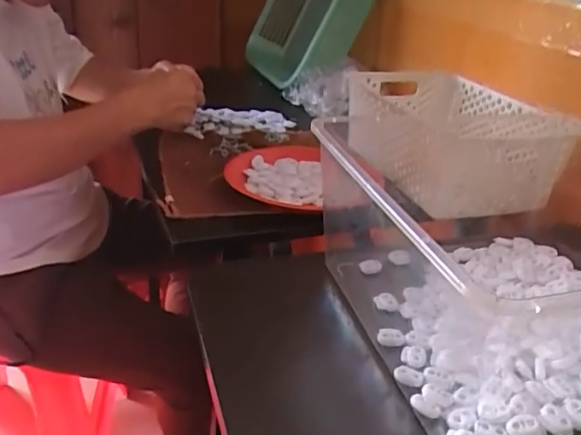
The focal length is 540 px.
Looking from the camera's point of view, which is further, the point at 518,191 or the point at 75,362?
the point at 75,362

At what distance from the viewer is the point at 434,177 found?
65.2 centimetres

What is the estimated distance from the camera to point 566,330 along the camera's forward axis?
43.3 cm

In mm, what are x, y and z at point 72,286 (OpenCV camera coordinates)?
(-324, 102, 810)

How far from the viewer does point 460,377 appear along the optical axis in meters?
0.400

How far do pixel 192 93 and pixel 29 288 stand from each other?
0.364 metres

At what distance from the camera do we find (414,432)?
1.204 feet

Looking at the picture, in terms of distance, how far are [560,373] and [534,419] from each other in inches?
2.36

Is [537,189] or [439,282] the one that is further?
[537,189]

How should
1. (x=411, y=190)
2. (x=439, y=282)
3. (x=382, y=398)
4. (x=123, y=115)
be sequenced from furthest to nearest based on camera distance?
(x=123, y=115), (x=411, y=190), (x=439, y=282), (x=382, y=398)

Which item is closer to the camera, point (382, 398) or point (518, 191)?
point (382, 398)

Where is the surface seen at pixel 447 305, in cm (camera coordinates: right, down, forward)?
(13.8, 7.8, 47.0)

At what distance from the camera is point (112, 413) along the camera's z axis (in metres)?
1.200

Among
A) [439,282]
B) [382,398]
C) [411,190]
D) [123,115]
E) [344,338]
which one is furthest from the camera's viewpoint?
[123,115]

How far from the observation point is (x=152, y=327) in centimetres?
82.9

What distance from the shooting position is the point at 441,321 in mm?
454

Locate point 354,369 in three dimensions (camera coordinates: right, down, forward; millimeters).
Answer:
(51, 121, 424)

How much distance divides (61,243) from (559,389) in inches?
27.27

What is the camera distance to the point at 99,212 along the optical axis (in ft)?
2.844

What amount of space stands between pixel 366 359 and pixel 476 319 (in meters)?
0.099

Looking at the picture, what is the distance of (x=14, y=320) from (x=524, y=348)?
0.673 meters

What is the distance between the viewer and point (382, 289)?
498mm

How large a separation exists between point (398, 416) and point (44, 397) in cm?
78.6
